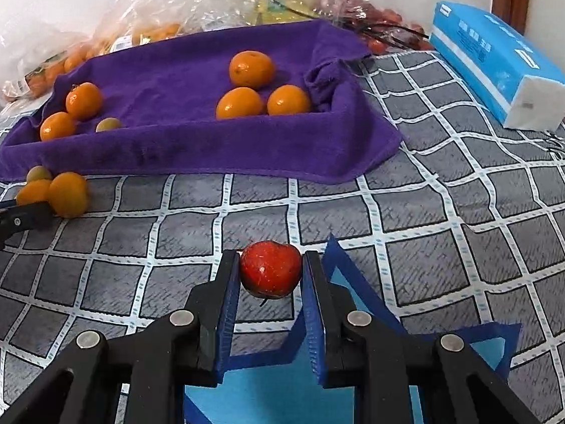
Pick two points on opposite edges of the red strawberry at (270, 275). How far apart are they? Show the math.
True size ≈ 2.2 cm
Opposite edges: (270, 240), (270, 299)
Size in the image = 299 − 240 = 59 px
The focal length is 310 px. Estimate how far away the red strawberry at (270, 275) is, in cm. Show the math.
Depth = focal length × true size / size in the image = 310 × 2.2 / 59 = 11.6 cm
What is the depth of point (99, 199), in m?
0.21
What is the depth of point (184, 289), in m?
0.15
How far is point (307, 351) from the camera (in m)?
0.12
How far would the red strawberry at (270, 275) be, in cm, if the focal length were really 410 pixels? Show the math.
Depth = focal length × true size / size in the image = 410 × 2.2 / 59 = 15.3 cm
